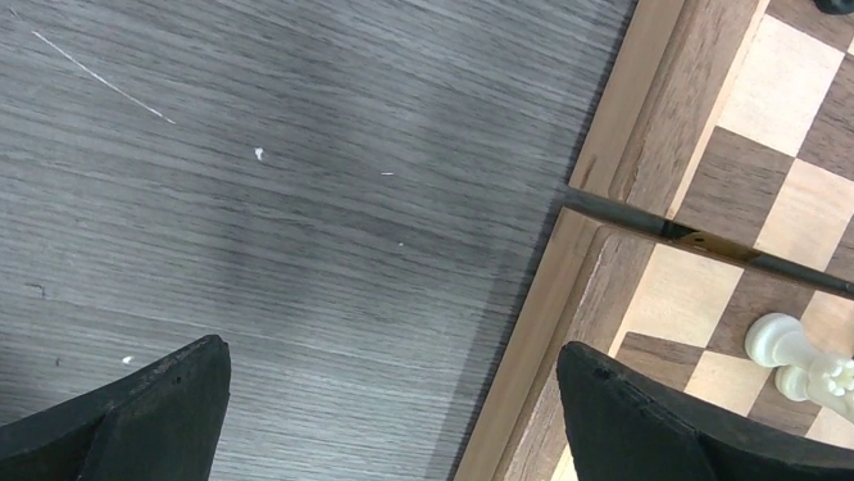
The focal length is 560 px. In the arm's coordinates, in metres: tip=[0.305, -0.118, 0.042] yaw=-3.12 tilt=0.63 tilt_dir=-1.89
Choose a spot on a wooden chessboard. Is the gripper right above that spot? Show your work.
Wooden chessboard: at (766, 137)
Spot straight below the gripper: (372, 315)
Gap right in the image ≈ 0.107 m
Gap up in the image ≈ 0.055 m
Image right, in the arm's axes = (cos(yaw), sin(yaw)) = (cos(-3.12), sin(-3.12)) = (-1.000, -0.022)
Image up, in the arm's axes = (-sin(yaw), cos(yaw)) = (0.022, -1.000)
Move = gap right × image right + gap up × image up = 0.107 × (-1.000, -0.022) + 0.055 × (0.022, -1.000) = (-0.106, -0.057) m
New position = tip + move = (0.305, -0.118) + (-0.106, -0.057) = (0.199, -0.175) m
Length of the move = √((-0.106)² + (-0.057)²) = 0.120 m
Lined up (within 0.02 m)? 0.120 ≥ 0.02, so no
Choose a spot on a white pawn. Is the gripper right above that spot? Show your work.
White pawn: at (818, 375)
Spot straight below the gripper: (372, 315)
Gap right in the image ≈ 0.116 m
Gap up in the image ≈ -0.009 m
Image right, in the arm's axes = (cos(yaw), sin(yaw)) = (cos(-3.12), sin(-3.12)) = (-1.000, -0.022)
Image up, in the arm's axes = (-sin(yaw), cos(yaw)) = (0.022, -1.000)
Move = gap right × image right + gap up × image up = 0.116 × (-1.000, -0.022) + (-0.009) × (0.022, -1.000) = (-0.116, 0.006) m
New position = tip + move = (0.305, -0.118) + (-0.116, 0.006) = (0.189, -0.112) m
Length of the move = √((-0.116)² + 0.006²) = 0.116 m
Lined up (within 0.02 m)? 0.116 ≥ 0.02, so no
